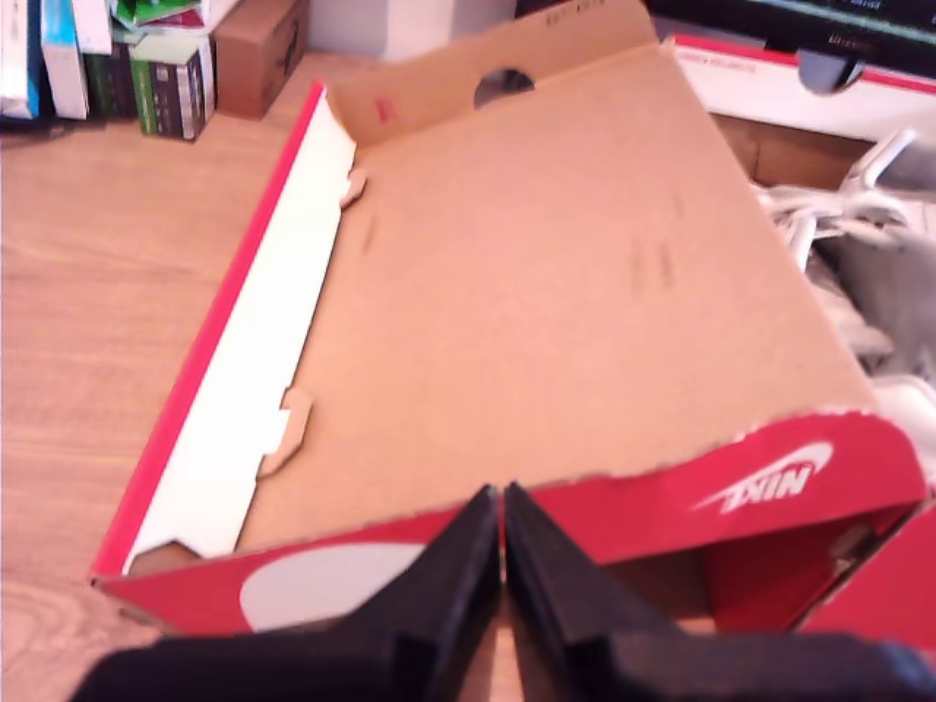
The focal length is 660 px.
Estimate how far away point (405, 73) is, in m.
0.42
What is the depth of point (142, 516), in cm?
18.7
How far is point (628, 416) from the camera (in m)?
0.20
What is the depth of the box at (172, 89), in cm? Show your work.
True span ≈ 5.8 cm
Edge pixels: (172, 35), (172, 136)
Span in pixels = 136 - 35 = 101 px
Depth = focal length · true span / span in pixels = 660 · 5.8 / 101 = 37.9 cm
